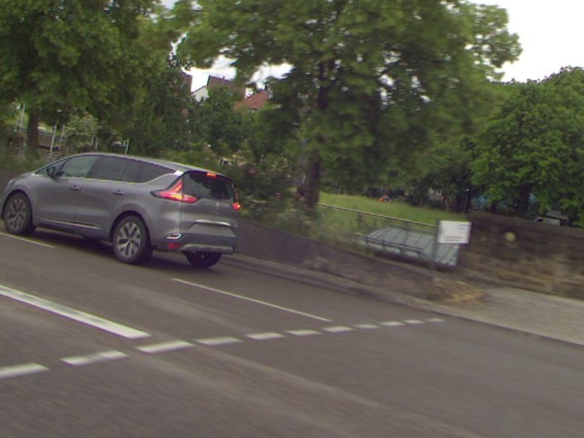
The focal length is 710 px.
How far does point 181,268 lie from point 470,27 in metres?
6.80

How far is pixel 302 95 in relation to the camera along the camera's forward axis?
568 inches

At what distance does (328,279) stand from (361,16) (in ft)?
14.9

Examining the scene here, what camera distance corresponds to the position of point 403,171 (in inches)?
604

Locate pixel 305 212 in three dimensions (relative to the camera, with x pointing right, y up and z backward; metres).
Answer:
(0.30, 0.13, -14.93)

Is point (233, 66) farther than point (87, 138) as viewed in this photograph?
No

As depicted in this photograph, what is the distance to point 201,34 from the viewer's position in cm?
1347

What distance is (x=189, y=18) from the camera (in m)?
14.5

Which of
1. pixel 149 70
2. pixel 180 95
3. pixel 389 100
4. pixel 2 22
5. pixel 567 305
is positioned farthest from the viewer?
pixel 180 95

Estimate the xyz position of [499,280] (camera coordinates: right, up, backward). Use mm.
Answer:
(4725, -1333, -16070)

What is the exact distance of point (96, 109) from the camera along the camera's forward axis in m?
21.5

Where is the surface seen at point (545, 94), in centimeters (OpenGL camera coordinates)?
(2708, 1281, -7390)

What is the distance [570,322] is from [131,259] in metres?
7.51

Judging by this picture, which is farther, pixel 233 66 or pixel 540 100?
pixel 540 100

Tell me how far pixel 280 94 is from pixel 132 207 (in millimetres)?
4717

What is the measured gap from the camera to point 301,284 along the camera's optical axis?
41.7 feet

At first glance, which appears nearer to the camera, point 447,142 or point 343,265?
point 343,265

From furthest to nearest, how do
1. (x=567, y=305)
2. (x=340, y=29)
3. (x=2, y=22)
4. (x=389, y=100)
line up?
(x=2, y=22)
(x=389, y=100)
(x=567, y=305)
(x=340, y=29)

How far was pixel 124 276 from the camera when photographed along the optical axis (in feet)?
32.4

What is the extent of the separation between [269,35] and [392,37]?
2.49 metres

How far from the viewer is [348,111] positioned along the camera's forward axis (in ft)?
44.1

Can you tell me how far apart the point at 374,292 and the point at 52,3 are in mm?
11921

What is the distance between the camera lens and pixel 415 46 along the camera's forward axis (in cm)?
1338
